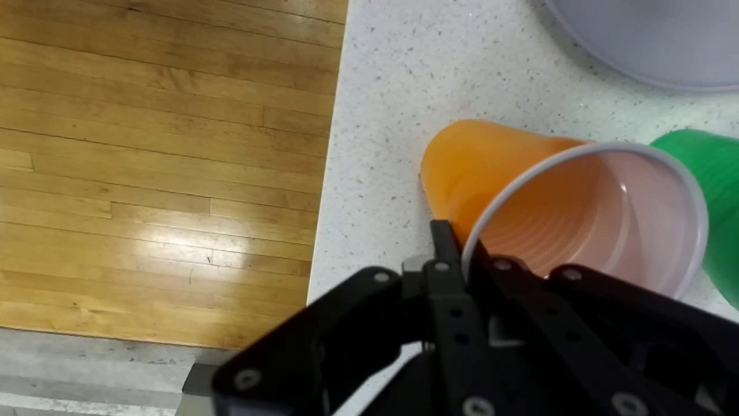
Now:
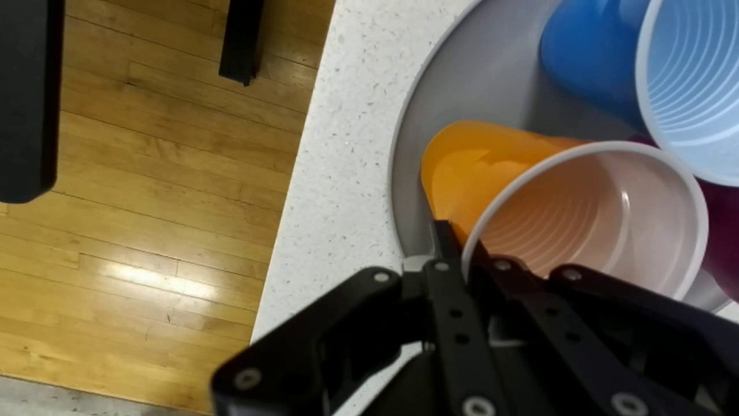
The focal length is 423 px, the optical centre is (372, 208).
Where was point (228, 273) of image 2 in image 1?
[261, 205]
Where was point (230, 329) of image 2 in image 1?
[271, 263]
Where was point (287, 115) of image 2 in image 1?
[302, 25]
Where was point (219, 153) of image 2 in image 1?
[236, 77]
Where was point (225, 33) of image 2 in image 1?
out of view
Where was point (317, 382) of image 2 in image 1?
on the gripper
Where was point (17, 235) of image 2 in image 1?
[45, 190]
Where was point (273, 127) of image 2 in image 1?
[289, 39]
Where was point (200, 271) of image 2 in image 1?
[232, 207]
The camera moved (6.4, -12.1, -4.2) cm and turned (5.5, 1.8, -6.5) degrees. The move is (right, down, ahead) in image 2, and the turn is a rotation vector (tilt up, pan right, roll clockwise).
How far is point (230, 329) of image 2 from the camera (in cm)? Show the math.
Match in image 1: (271, 263)
Lens distortion: small
Without the rotation = (271, 263) rotated by (-5.5, -1.8, 6.5) degrees = (247, 293)
Shift in y = 293 - 329 = -36 px
Pixels from centre = 293 - 208 = 85 px
Depth = (focal length * move down - pixels from centre * move ahead) / shift = (423 * (-12.1) - 85 * (-4.2)) / (-36) = (-5118.3 - (-357)) / (-36) = -4761.3 / (-36) = 132.3 cm
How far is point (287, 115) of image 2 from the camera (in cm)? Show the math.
Match in image 1: (302, 25)
Lens distortion: small
Without the rotation = (302, 25) rotated by (-5.5, -1.8, 6.5) degrees = (309, 63)
Shift in y = 63 - 115 = -52 px
Pixels from centre = 63 - 208 = -145 px
Depth = (focal length * move down - pixels from centre * move ahead) / shift = (423 * (-12.1) - (-145) * (-4.2)) / (-52) = (-5118.3 - 609) / (-52) = -5727.3 / (-52) = 110.1 cm
